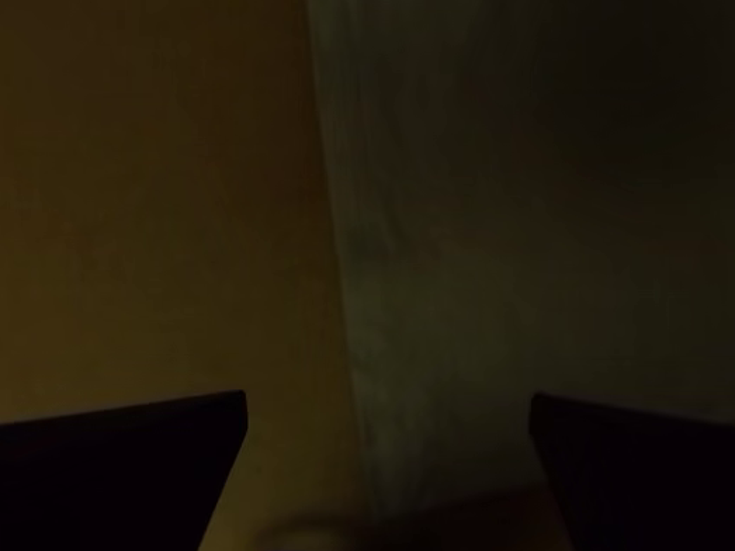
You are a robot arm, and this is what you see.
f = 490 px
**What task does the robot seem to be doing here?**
The task isn't clear, because the view is very dark and the gripper isn't visibly holding anything.

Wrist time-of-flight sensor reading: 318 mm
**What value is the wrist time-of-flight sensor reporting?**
The wrist time-of-flight sensor is reporting 318 mm.

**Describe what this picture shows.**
It is a very dark, blurry view past two black gripper fingers toward a brownish-yellow surface on the left and a dull grey-green one on the right, meeting along a near-vertical edge.

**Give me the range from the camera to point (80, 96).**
203 mm

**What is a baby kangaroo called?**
A joey

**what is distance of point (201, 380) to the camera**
205 mm

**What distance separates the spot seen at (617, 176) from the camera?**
204 mm

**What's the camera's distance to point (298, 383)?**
205 mm

